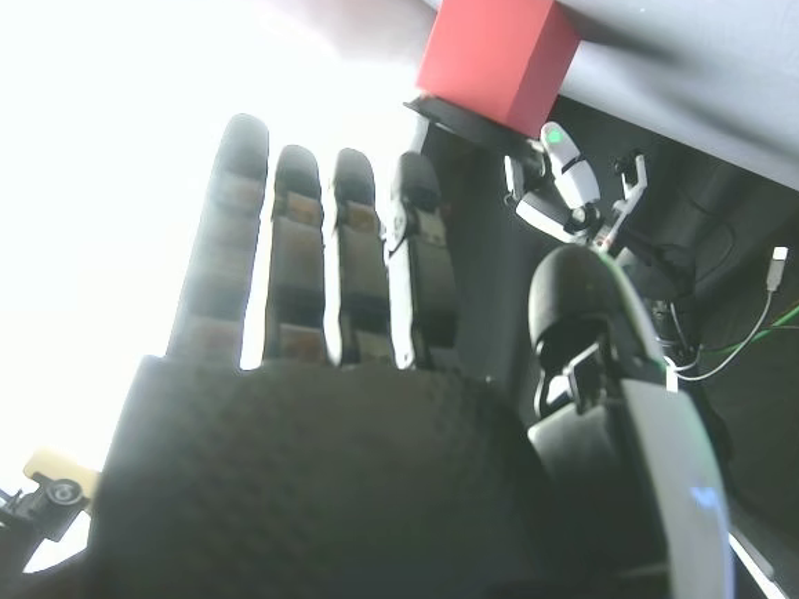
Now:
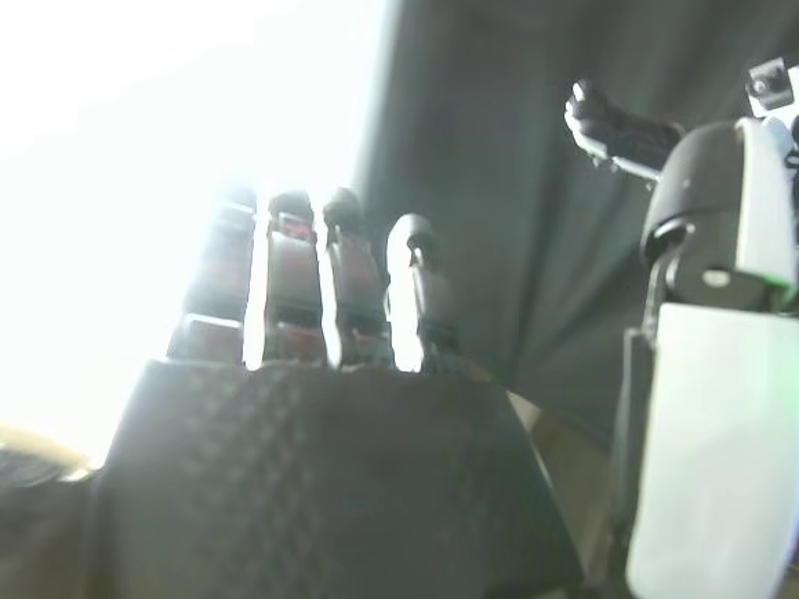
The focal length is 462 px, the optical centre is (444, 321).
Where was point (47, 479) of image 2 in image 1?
[64, 502]
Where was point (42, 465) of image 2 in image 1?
[64, 488]
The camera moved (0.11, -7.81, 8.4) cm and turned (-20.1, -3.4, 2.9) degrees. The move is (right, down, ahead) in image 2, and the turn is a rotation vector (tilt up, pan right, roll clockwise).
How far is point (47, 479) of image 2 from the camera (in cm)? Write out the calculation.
Same point in image 1: (64, 502)
Lens distortion: too large to triangulate
Depth by eye ~ 28.4 cm
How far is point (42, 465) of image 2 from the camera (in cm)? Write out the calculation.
Same point in image 1: (64, 488)
Lens distortion: too large to triangulate
Depth by eye ~ 28.0 cm
